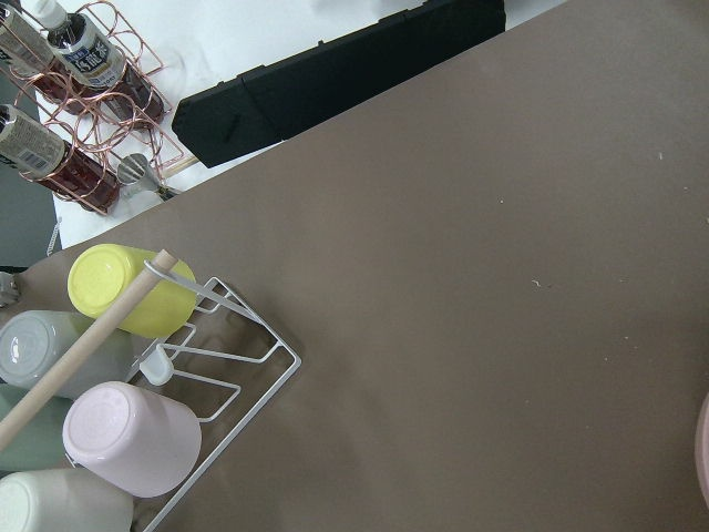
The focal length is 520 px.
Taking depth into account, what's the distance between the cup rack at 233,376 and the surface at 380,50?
Best guess: 14.8 in.
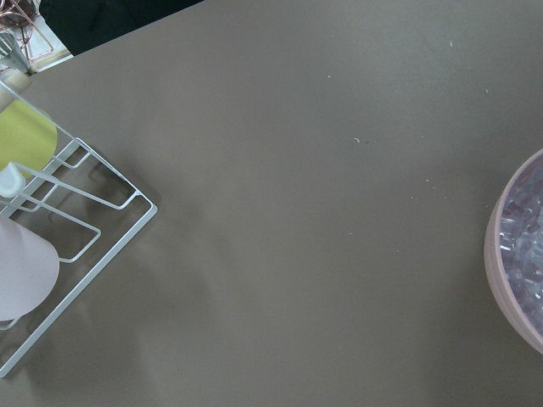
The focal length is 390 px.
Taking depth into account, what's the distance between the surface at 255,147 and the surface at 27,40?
Best guess: 18.3 in.
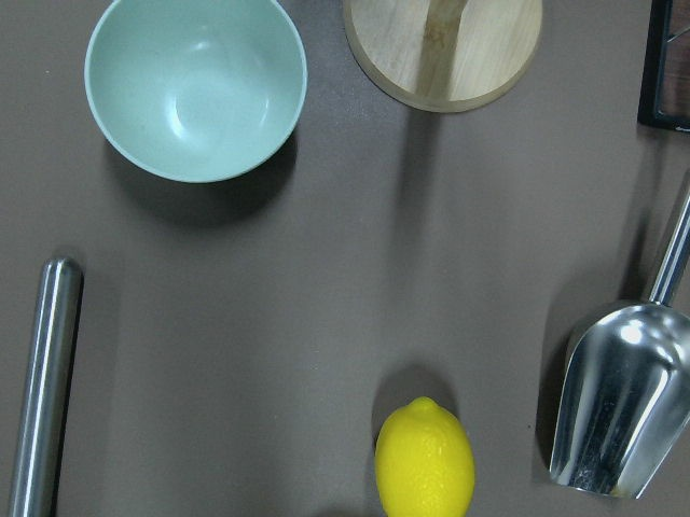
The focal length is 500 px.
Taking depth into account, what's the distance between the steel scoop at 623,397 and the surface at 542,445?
Best guess: 2.6 in.
